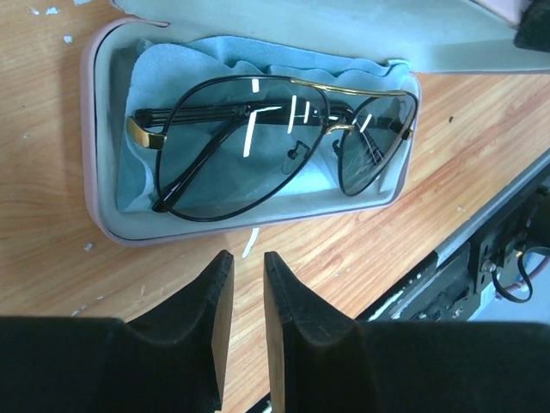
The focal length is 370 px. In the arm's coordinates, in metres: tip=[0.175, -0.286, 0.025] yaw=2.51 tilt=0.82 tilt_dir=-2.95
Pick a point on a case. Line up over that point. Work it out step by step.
Case: pixel (448, 43)
Where the gripper would land: (223, 241)
Offset right in the picture ≈ 0.074 m
Offset up in the picture ≈ 0.083 m
Picture right, in the arm's axes = (cos(yaw), sin(yaw)) = (cos(2.51), sin(2.51)) = (-0.807, 0.590)
Picture up, in the arm's axes = (-sin(yaw), cos(yaw)) = (-0.590, -0.807)
Move = offset right × picture right + offset up × picture up = 0.074 × (-0.807, 0.590) + 0.083 × (-0.590, -0.807) = (-0.109, -0.023) m
Goal = tip + move = (0.175, -0.286) + (-0.109, -0.023) = (0.066, -0.309) m
Length of the move = √((-0.109)² + (-0.023)²) = 0.111 m
Lined up already (within 0.02 m)? 0.111 ≥ 0.02, so no
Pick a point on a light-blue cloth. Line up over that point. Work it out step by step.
Light-blue cloth: pixel (173, 66)
Where the gripper would land: (223, 241)
Offset right in the picture ≈ -0.030 m
Offset up in the picture ≈ 0.070 m
Picture right, in the arm's axes = (cos(yaw), sin(yaw)) = (cos(2.51), sin(2.51)) = (-0.807, 0.590)
Picture up, in the arm's axes = (-sin(yaw), cos(yaw)) = (-0.590, -0.807)
Move = offset right × picture right + offset up × picture up = -0.030 × (-0.807, 0.590) + 0.070 × (-0.590, -0.807) = (-0.017, -0.074) m
Goal = tip + move = (0.175, -0.286) + (-0.017, -0.074) = (0.158, -0.360) m
Length of the move = √((-0.017)² + (-0.074)²) = 0.076 m
Lined up already (within 0.02 m)? 0.076 ≥ 0.02, so no
